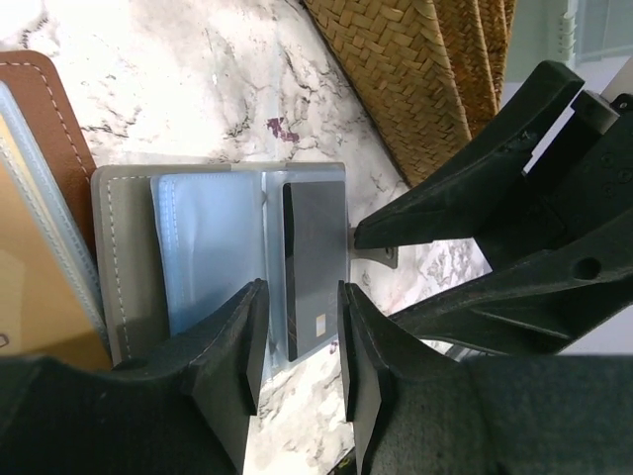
* **the spot at (x=400, y=149) depth estimate (cm):** 28.3
* **the spot at (x=367, y=327) depth value (cm):** 9.6
* **straight-line distance the spot at (x=360, y=360) to the spot at (x=400, y=149) (cm):** 22.3
* **the spot at (x=360, y=360)/the spot at (x=109, y=367) closer to camera:** spot at (x=360, y=360)
* **Distance (the spot at (x=582, y=243), the spot at (x=28, y=51)) (cm):** 18.2
* **est. distance the spot at (x=367, y=327) to the spot at (x=109, y=367) (cm):** 7.5
